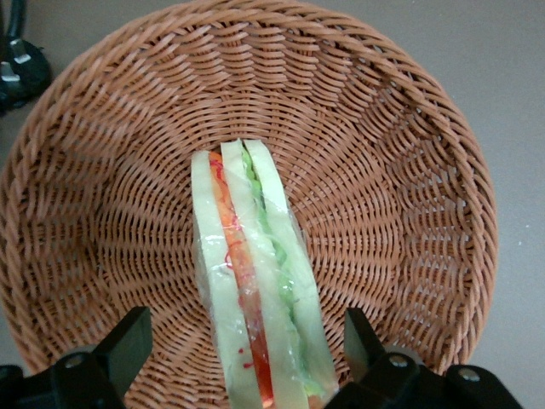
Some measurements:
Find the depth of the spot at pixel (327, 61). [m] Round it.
0.19 meters
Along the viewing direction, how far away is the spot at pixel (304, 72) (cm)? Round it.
20 centimeters
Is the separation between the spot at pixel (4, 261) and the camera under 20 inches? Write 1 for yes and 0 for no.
1
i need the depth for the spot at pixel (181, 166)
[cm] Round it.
22 centimeters
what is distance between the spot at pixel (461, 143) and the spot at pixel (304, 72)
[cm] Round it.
10 centimeters
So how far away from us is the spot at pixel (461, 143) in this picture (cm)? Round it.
19 centimeters
